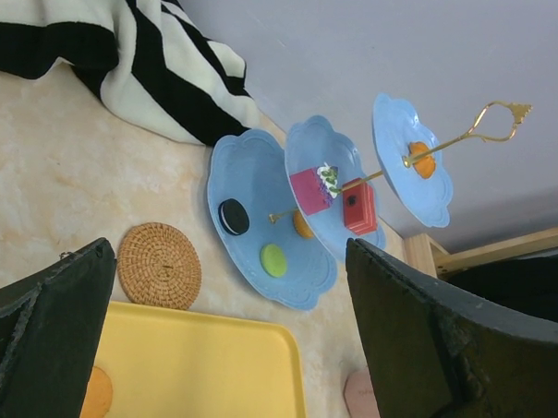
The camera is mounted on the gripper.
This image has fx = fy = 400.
Input: Is the strip of image to the left of the orange cookie near <96, 394> wider than the strip to its right?
Output: no
Input: Seen from the camera, does reaching the black sandwich cookie near <235, 220> from its left put the hand between the orange cookie near <96, 394> and the black sandwich cookie near <235, 220>?
Output: yes
Input: Which fits the blank to make this false, closer to or farther from: 'the black sandwich cookie near <235, 220> is ___ the camera than the orange cookie near <96, 394>'?
Output: closer to
Input: For a person standing where the camera is and facing the same way, which hand, right or left, is farther from the yellow tray near <194, 364>?
Output: right
Input: The yellow tray near <194, 364> should sit in the middle of the final image. Trimming is not allowed, only adding canvas: which side, right or left?
Output: left
